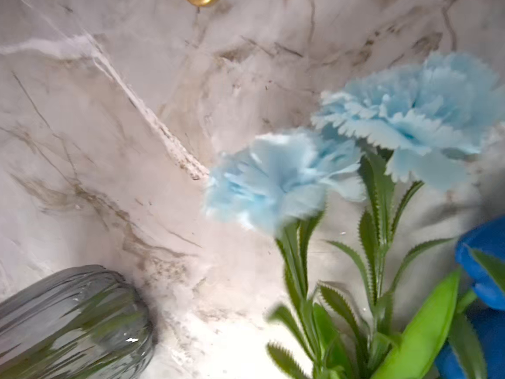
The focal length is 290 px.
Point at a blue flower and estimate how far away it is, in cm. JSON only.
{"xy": [269, 185], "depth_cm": 11.9}
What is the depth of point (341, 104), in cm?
10.5
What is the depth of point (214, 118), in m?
0.176
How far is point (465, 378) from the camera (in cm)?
12.5
